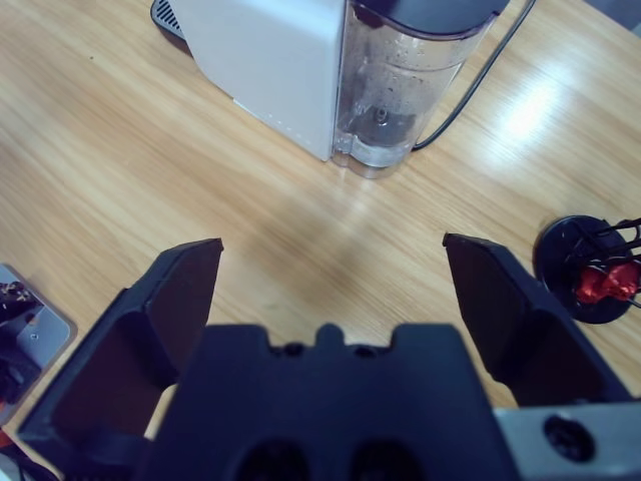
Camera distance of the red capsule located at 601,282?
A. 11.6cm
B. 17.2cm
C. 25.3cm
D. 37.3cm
C. 25.3cm
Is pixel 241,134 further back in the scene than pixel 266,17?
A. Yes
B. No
A. Yes
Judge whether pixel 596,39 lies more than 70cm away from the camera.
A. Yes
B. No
B. No
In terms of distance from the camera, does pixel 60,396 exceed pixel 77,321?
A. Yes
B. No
B. No
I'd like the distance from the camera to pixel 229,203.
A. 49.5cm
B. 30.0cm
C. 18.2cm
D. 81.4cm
B. 30.0cm
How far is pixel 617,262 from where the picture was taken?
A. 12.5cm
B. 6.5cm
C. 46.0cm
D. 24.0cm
D. 24.0cm
